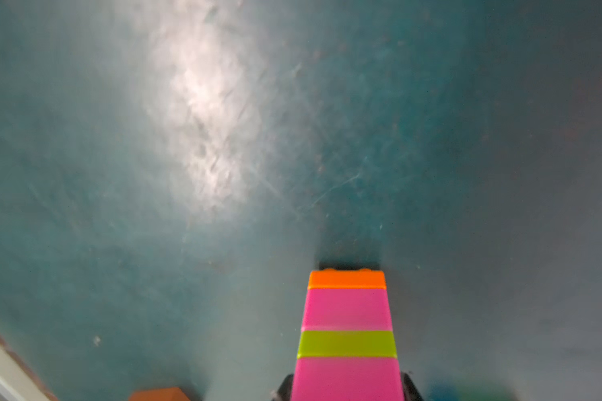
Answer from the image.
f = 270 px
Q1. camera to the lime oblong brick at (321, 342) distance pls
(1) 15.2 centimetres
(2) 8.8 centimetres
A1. (2) 8.8 centimetres

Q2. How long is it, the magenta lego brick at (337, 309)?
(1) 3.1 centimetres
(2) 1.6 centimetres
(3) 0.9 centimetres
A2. (1) 3.1 centimetres

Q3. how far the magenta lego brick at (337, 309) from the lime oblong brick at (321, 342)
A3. 1.4 centimetres

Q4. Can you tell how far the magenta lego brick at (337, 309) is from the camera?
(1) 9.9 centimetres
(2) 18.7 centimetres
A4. (1) 9.9 centimetres

